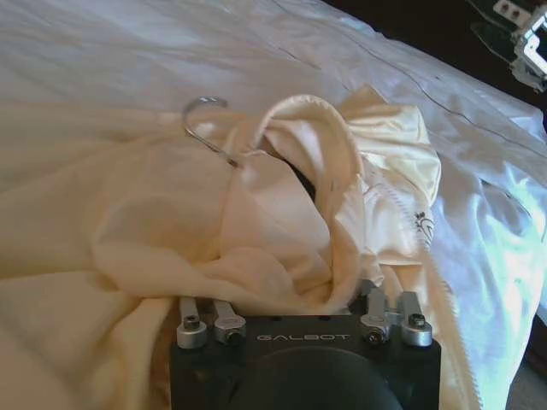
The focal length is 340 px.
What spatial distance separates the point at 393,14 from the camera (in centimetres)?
161.2

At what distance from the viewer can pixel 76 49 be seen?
15.07 inches

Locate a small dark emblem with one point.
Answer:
(421, 224)

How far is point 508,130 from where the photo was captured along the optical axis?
0.710 meters

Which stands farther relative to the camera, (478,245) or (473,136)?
(473,136)

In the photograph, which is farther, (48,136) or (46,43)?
(46,43)

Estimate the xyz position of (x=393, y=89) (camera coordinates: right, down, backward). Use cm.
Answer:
(25.2, -25.5, -71.4)

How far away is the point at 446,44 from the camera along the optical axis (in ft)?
4.884

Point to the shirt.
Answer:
(137,222)

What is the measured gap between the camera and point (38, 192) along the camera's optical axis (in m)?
0.196

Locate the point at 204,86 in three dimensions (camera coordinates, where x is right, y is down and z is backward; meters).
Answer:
(-0.093, -0.161, -0.442)

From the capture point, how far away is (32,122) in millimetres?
243

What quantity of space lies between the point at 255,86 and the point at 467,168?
1.177 ft

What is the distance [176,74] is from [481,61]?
4.815 ft

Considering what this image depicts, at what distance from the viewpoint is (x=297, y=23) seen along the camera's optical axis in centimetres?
85.4

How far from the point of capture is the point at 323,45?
768 mm

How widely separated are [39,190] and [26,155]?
0.137ft

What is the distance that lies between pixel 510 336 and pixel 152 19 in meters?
0.691

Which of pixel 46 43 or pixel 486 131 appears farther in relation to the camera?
pixel 486 131
